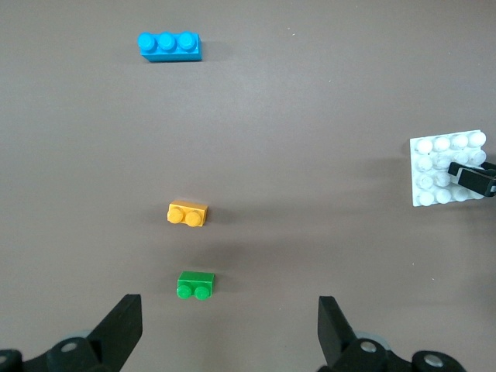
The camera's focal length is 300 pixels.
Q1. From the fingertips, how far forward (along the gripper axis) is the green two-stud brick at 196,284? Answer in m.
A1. 0.370 m more.

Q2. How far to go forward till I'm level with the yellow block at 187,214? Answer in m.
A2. The yellow block at 187,214: 0.351 m.

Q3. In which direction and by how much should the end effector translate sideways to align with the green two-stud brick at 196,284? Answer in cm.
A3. Best guess: 8.9 cm left.

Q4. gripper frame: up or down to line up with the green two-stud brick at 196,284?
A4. You'd move down.

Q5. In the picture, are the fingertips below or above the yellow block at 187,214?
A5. The fingertips appear below the yellow block at 187,214 in the picture.

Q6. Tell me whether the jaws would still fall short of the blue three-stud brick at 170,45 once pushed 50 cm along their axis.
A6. no

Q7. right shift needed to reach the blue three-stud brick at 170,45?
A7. no

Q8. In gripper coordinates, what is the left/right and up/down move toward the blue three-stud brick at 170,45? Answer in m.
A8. You'd move 0.117 m left and 0.262 m up.

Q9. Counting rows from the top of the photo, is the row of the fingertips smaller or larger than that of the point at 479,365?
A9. The row number is smaller for the fingertips.

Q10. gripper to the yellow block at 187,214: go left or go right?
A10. The yellow block at 187,214? left.

